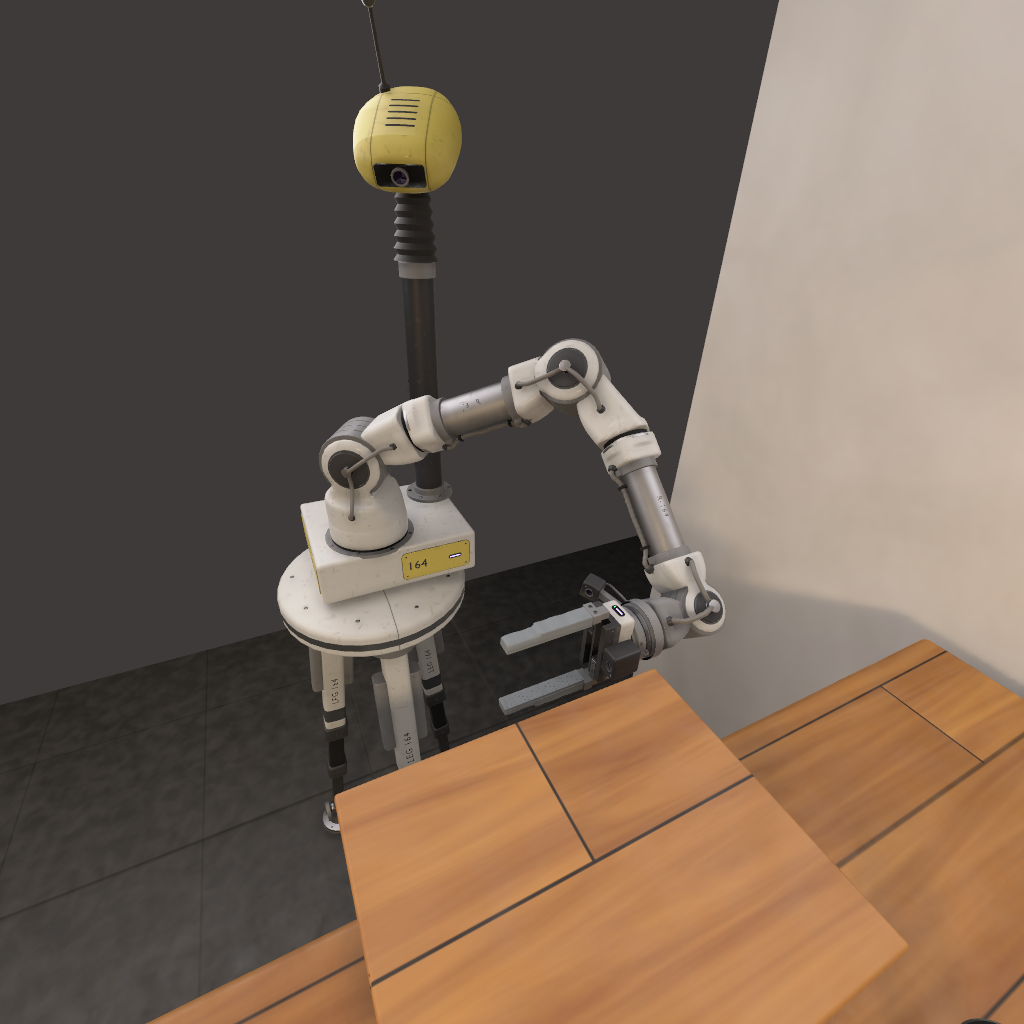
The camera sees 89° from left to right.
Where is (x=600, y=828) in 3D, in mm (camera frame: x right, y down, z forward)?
(64, 230, 377)

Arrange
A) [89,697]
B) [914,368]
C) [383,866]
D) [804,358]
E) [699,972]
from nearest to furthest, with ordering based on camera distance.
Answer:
[699,972]
[383,866]
[914,368]
[804,358]
[89,697]

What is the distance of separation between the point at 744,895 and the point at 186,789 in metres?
1.680

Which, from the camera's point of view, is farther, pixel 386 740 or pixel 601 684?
pixel 601 684

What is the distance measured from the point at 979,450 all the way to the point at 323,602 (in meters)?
1.058

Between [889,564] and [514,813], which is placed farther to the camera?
[889,564]

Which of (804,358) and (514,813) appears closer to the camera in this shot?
(514,813)

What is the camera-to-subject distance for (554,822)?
1.244ft

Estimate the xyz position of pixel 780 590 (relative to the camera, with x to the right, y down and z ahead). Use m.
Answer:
(0.611, 0.179, 1.177)

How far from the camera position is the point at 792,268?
1003 mm

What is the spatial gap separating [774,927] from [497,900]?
0.176 m

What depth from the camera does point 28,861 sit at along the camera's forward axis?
1321 millimetres

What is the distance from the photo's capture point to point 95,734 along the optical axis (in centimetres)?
163.5

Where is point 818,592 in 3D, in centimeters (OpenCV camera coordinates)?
(64.6, 17.0, 109.0)

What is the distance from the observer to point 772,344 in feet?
3.521

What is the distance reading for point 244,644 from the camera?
78.10 inches

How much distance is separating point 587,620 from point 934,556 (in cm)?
72.5

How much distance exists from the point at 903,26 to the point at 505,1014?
126.5cm

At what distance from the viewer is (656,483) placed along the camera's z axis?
2.129 ft

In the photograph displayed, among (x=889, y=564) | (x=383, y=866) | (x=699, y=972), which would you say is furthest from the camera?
(x=889, y=564)

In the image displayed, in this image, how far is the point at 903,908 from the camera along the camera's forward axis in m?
0.499

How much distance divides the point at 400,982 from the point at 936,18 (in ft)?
4.149

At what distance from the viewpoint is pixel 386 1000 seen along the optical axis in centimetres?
29.2
